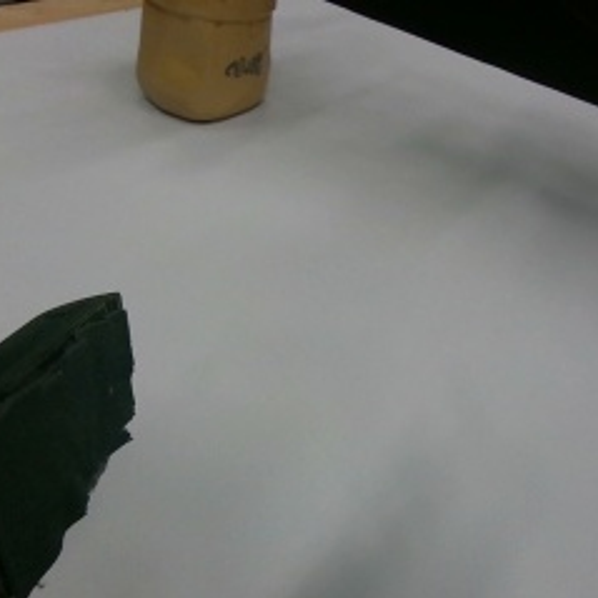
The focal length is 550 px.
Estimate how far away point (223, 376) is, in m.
0.202
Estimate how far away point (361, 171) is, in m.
0.329
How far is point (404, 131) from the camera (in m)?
0.382
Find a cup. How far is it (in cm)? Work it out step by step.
Location: (203, 61)
Edges: (138, 61), (266, 61)
Size in pixels = 266 - 138 = 128 px
True size: about 7.6 cm
Depth = focal length * true size / size in pixels = 550 * 7.6 / 128 = 32.7 cm
